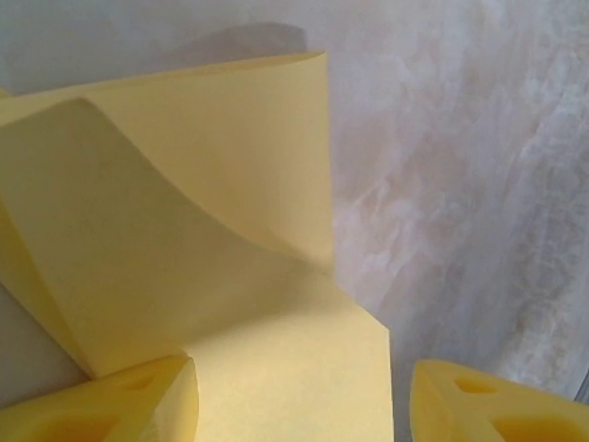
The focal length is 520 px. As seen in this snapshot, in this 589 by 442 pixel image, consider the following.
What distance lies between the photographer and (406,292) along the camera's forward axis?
17.1 cm

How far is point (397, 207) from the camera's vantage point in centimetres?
15.5

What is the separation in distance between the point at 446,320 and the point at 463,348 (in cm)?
3.0

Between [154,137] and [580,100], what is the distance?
0.305 metres

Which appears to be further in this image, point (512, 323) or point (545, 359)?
point (545, 359)

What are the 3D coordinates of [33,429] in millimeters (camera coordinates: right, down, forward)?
(-34, 27, 69)

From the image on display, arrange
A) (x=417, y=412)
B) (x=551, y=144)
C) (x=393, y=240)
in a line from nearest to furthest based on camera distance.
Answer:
1. (x=417, y=412)
2. (x=393, y=240)
3. (x=551, y=144)

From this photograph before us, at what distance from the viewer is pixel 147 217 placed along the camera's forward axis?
80 millimetres

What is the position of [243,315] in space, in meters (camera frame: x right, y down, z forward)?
(-0.009, 0.017, 0.097)

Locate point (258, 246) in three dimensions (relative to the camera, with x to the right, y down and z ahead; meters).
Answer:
(-0.007, 0.005, 0.096)

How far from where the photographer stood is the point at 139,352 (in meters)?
0.087

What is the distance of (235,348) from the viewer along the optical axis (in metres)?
0.097

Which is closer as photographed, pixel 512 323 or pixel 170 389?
pixel 170 389

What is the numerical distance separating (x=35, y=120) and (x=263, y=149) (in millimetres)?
43

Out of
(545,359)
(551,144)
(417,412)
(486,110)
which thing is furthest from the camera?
(545,359)

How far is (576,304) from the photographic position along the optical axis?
415 millimetres

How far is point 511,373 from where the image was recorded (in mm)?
296

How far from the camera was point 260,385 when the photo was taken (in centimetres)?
10.3

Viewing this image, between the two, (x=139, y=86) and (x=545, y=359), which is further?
(x=545, y=359)

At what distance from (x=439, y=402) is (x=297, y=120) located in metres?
0.059

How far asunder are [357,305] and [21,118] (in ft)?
0.236

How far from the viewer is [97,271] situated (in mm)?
78

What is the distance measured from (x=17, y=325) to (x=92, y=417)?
1.7 cm
